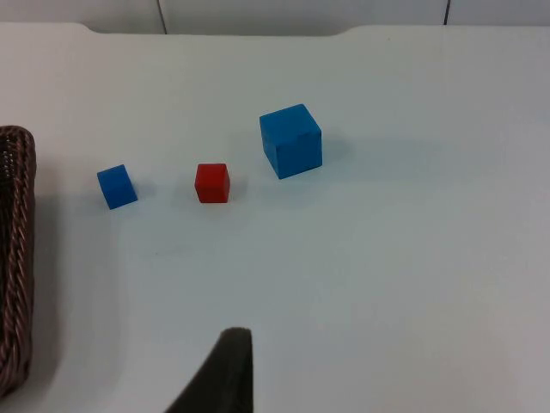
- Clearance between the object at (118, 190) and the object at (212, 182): 2.5 in
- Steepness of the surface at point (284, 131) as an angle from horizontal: 0°
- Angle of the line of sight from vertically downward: 42°
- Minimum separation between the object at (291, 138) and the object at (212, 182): 1.8 in
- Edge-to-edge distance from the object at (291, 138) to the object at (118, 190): 5.4 in
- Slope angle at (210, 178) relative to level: 6°
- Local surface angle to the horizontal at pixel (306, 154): 90°
